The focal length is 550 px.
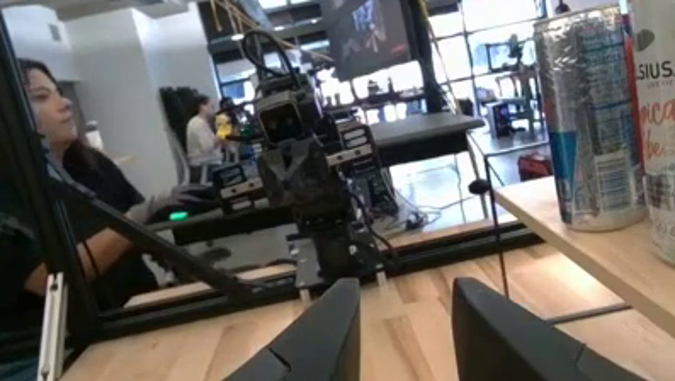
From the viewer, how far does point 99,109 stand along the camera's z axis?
4901 millimetres

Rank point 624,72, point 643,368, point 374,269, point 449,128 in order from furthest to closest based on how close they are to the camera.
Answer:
1. point 449,128
2. point 374,269
3. point 643,368
4. point 624,72

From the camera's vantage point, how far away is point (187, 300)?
80.0cm

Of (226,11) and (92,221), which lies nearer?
(92,221)

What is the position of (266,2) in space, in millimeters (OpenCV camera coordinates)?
(-601, -1592, 4768)

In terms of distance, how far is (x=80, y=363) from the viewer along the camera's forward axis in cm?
70.8

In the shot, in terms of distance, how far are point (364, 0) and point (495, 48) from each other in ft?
12.76

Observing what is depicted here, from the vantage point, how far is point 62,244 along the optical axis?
0.73m

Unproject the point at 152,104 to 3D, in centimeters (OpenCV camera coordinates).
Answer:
(-161.5, -74.7, 492.6)

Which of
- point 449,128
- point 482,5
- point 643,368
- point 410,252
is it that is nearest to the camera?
point 643,368

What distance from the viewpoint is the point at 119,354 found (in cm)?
71.1

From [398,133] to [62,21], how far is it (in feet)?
14.77

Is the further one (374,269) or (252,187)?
(374,269)

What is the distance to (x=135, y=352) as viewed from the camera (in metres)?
0.70

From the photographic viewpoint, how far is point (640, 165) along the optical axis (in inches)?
13.09

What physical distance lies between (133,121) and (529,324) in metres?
5.22

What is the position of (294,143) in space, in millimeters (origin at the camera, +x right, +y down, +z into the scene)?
(-45, -50, 601)

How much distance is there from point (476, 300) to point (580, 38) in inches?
11.07

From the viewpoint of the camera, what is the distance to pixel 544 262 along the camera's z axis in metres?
0.69

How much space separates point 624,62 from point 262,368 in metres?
0.33

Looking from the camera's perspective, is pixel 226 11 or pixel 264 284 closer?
pixel 264 284

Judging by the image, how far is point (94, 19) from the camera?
4.80m

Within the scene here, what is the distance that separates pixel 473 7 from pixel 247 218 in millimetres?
4178
